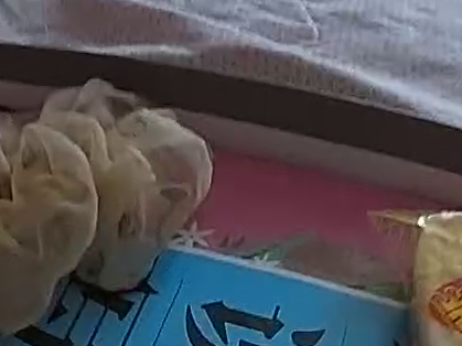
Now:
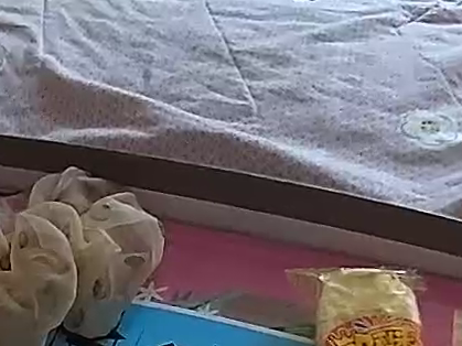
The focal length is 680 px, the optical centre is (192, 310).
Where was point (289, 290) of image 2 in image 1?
[372, 238]
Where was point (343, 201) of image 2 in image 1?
[435, 131]
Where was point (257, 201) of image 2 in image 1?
[328, 127]
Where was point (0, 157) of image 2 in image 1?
[9, 72]
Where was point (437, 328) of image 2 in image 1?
out of view
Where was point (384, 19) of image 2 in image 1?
out of view
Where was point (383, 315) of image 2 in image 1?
out of view
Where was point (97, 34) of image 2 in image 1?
out of view
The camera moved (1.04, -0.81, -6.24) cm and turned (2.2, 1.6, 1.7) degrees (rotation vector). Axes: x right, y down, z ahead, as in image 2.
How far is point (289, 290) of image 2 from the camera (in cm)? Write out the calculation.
In image 1: (372, 238)
Lens distortion: too large to triangulate
Depth by eye ≈ 28.0 cm
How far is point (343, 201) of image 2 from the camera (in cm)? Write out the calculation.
In image 1: (435, 131)
Lens distortion: too large to triangulate
Depth by eye ≈ 27.9 cm
